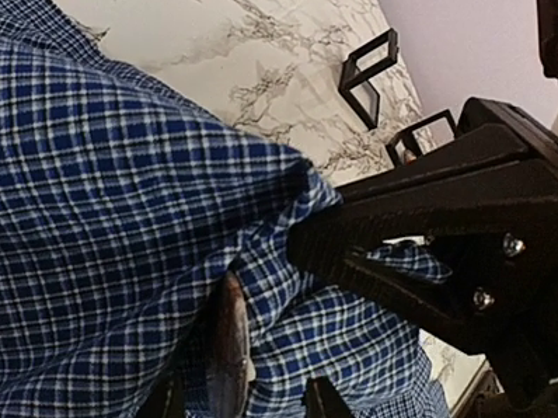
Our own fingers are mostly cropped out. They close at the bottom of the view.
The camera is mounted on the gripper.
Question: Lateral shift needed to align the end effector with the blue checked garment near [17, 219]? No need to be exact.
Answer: 6 cm left

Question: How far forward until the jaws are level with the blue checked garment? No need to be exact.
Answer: About 4 cm

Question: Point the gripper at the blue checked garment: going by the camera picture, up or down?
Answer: Up

